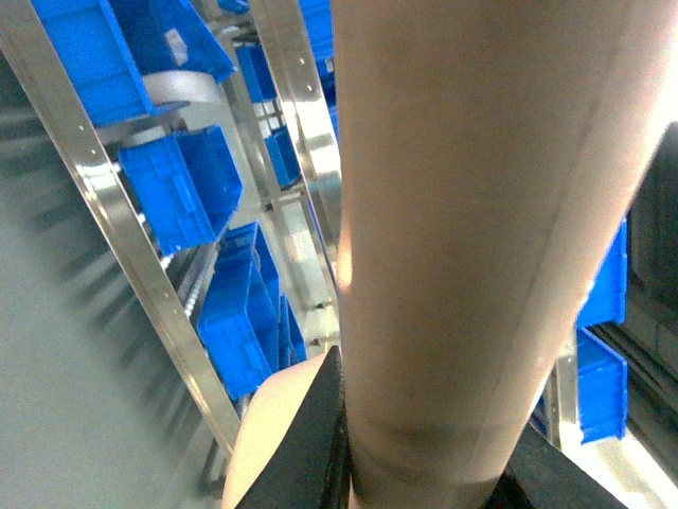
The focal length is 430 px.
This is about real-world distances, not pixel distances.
Distance (the point at (275, 62), the point at (489, 492)):
37 in
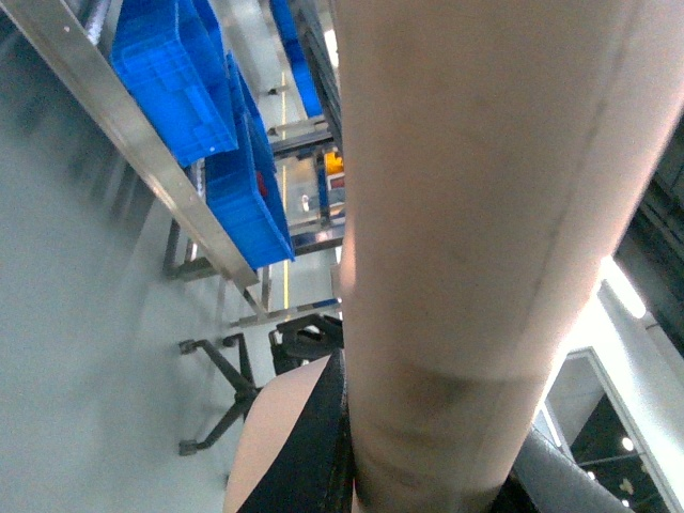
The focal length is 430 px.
Distance (the point at (406, 470), the point at (29, 33)):
46 in
